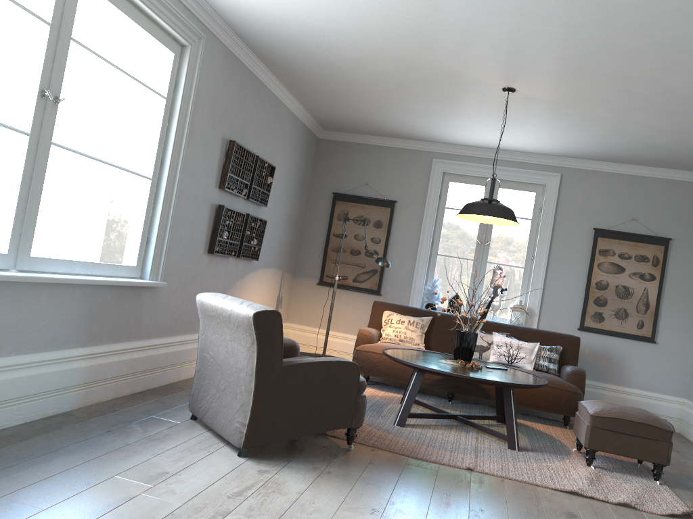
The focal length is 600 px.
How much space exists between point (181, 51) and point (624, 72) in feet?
10.1

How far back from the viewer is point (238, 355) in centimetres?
327

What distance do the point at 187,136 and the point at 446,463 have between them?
280 centimetres

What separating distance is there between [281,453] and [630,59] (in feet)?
10.9

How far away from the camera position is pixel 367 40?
434 cm

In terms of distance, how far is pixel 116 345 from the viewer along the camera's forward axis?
3.86m

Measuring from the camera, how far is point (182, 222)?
447cm

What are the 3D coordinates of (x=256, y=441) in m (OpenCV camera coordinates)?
(-0.48, 0.98, 3.16)

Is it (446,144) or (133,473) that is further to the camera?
(446,144)

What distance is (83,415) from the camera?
3.40 m

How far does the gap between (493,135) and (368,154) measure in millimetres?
1591

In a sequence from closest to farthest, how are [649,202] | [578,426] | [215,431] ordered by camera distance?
1. [215,431]
2. [578,426]
3. [649,202]

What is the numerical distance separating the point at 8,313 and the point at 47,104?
1.06m

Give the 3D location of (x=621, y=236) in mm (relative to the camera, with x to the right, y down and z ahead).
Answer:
(2981, -203, 6502)

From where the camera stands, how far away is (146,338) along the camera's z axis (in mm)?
4233

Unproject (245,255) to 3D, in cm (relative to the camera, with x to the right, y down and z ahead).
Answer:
(-94, 0, 557)

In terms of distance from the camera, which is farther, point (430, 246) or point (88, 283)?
point (430, 246)

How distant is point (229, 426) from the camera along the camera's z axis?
324 cm

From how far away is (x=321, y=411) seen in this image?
3.38 m

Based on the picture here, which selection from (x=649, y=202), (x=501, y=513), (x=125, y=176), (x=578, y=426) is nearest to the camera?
(x=501, y=513)

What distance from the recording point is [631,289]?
254 inches

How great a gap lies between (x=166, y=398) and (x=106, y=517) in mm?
1921

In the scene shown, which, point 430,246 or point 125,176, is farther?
point 125,176
